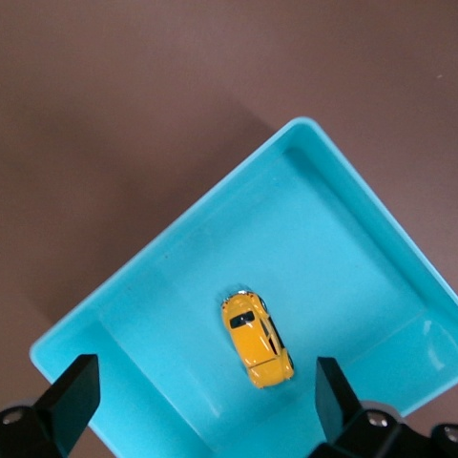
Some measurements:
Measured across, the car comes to 1.8 inches.
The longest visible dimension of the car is 4.0 inches.
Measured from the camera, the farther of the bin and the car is the car.
